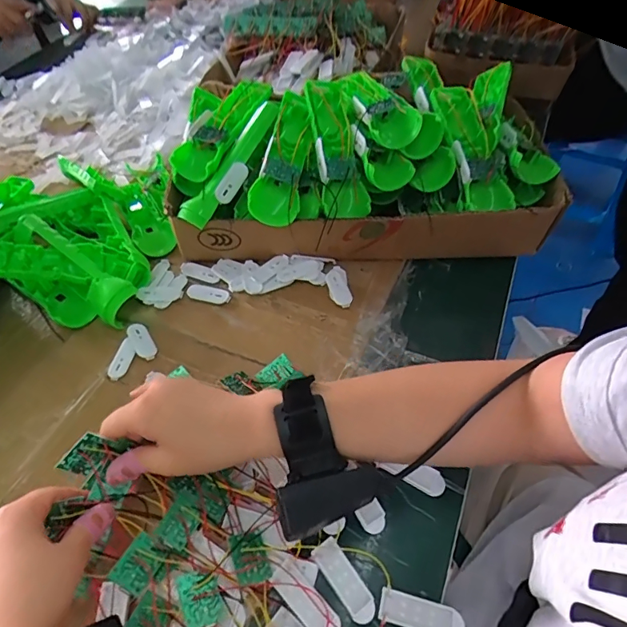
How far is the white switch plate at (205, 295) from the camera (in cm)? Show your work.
Edge pixels: (186, 290), (230, 298)
Actual size ≈ 4.9 cm
Apparent size = √((230 − 186)² + (298 − 290)²) = 45 px
Focal length ≈ 460 px
Depth = focal length × actual size ÷ apparent size = 460 × 4.9 ÷ 45 = 50.1 cm
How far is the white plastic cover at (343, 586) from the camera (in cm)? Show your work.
Edge pixels: (320, 544), (371, 621)
Actual size ≈ 6.7 cm
Apparent size = √((371 − 320)² + (621 − 544)²) = 92 px
Depth = focal length × actual size ÷ apparent size = 460 × 6.7 ÷ 92 = 33.5 cm
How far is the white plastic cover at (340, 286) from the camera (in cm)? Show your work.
Edge pixels: (333, 266), (345, 308)
Actual size ≈ 4.8 cm
Apparent size = √((345 − 333)² + (308 − 266)²) = 44 px
Depth = focal length × actual size ÷ apparent size = 460 × 4.8 ÷ 44 = 50.2 cm
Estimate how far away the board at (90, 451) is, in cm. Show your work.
Edge pixels: (55, 466), (124, 449)
Actual size ≈ 5.1 cm
Apparent size = √((124 − 55)² + (466 − 449)²) = 71 px
Depth = focal length × actual size ÷ apparent size = 460 × 5.1 ÷ 71 = 33.0 cm
